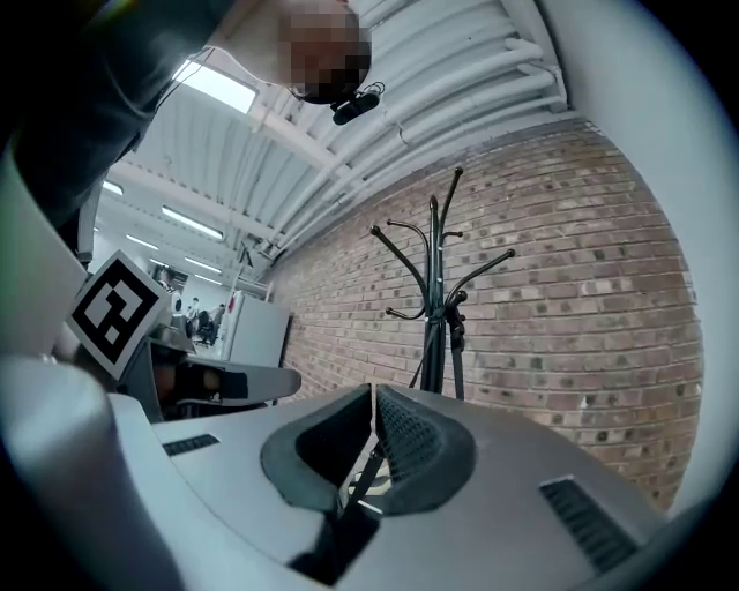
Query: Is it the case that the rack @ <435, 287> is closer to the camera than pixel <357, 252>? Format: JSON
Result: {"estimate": true}
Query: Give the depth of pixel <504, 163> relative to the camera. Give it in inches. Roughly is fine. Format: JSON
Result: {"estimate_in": 26}
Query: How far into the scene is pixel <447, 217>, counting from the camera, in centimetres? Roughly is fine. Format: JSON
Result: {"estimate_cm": 82}
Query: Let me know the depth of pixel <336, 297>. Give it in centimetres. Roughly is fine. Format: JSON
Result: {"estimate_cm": 130}
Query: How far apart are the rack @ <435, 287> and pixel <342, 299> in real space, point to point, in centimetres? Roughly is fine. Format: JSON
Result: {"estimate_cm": 89}
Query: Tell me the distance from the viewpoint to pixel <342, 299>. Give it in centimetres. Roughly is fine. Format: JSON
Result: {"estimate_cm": 123}
